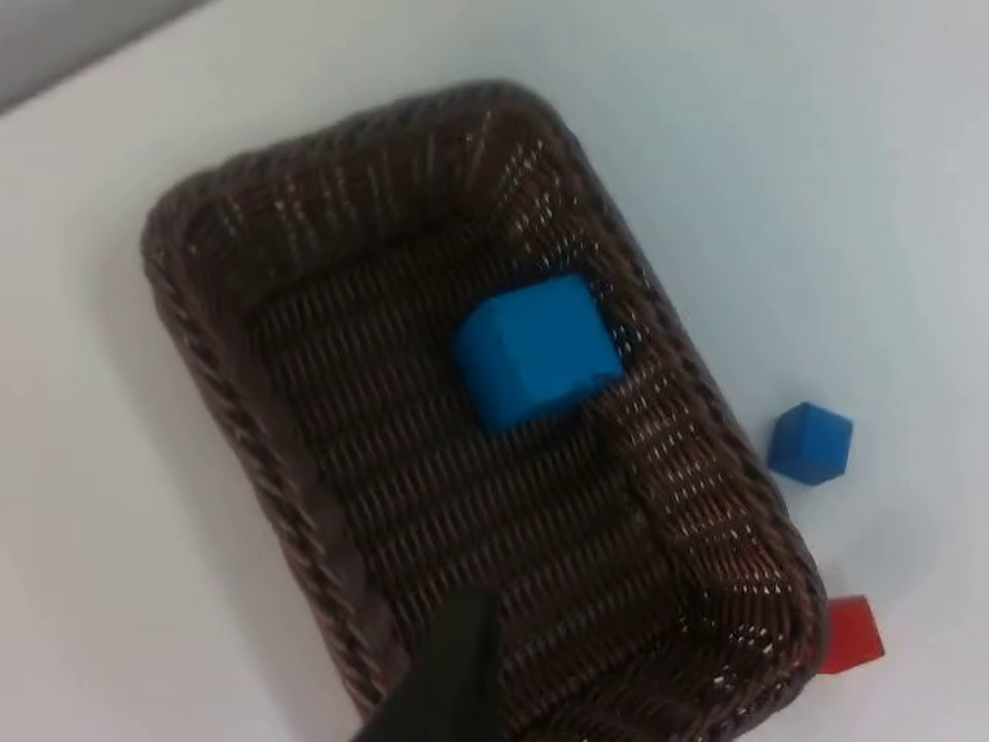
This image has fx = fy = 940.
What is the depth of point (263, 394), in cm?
39.1
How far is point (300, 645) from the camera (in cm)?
40.7
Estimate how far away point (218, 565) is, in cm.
40.8
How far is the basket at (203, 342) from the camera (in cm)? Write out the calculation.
Physical size ≈ 19.1 cm
Edge pixels: (281, 549), (692, 343)
Size in the image = sqrt((692 - 281)^2 + (549 - 343)^2) = 460 px
Depth = focal length * physical size / size in the image = 940 * 19.1 / 460 = 39.0 cm
